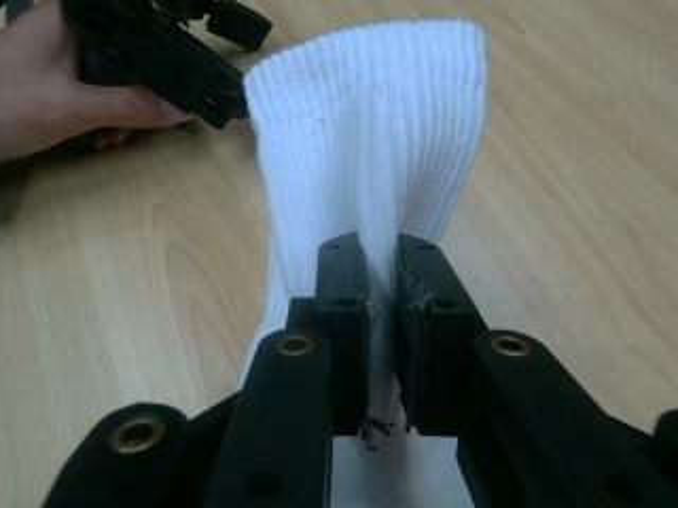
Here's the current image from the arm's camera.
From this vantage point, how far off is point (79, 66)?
About 0.238 metres.
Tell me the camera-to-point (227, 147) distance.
About 0.286 metres.
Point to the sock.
(373, 136)
